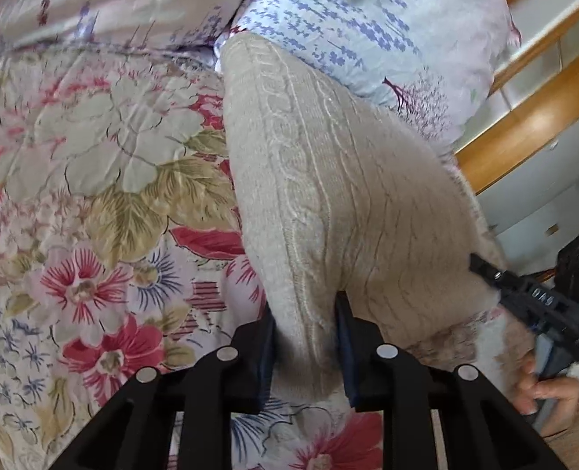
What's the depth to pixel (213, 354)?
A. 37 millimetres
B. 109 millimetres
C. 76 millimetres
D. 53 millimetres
C.

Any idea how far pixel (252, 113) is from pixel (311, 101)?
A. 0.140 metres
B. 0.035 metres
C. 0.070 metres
B.

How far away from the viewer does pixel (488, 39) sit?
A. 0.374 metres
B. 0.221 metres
B.

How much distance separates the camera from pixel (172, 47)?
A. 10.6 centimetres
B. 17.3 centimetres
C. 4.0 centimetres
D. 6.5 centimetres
B.

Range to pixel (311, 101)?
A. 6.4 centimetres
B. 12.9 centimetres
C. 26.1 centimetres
B.

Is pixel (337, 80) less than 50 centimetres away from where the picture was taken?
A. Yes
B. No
A.

